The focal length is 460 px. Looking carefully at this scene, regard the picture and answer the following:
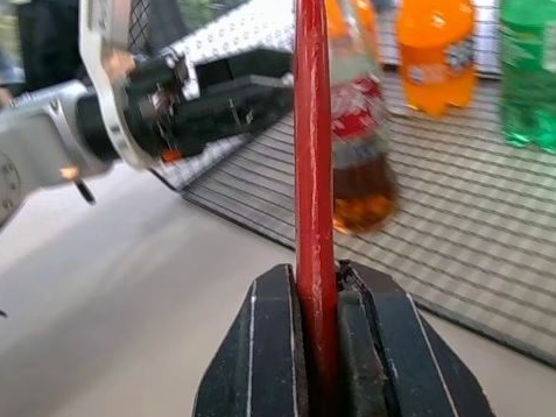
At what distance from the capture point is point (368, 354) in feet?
0.212

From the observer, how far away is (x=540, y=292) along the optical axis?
0.793 feet

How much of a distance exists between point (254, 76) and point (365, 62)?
0.070 metres

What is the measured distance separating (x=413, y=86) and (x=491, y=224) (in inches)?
5.81

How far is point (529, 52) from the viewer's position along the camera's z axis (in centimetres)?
28.5

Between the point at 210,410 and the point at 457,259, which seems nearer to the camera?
the point at 210,410

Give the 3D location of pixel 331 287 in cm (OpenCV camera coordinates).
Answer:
(0.9, 1.3, 7.8)

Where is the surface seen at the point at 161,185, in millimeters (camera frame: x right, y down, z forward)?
(-112, -22, 441)

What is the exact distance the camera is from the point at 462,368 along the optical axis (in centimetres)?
6.4

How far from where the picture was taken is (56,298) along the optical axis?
0.352m

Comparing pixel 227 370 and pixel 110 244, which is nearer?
pixel 227 370

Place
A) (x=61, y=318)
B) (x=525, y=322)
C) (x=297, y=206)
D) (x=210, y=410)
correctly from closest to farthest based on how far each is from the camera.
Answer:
(x=210, y=410), (x=297, y=206), (x=525, y=322), (x=61, y=318)

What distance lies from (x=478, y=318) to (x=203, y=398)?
0.701 feet

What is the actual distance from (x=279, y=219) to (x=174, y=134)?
104 millimetres

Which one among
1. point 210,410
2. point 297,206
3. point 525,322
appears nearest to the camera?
point 210,410

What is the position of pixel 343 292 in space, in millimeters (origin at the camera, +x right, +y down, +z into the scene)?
(12, 15, 81)

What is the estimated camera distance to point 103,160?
12.34 inches

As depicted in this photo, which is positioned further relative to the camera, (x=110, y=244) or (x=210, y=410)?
(x=110, y=244)

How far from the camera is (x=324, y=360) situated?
72 mm

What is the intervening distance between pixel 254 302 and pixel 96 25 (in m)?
0.252

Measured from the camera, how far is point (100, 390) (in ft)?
0.889

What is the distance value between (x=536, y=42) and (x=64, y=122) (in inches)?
11.50

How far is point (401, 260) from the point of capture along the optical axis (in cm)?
28.6
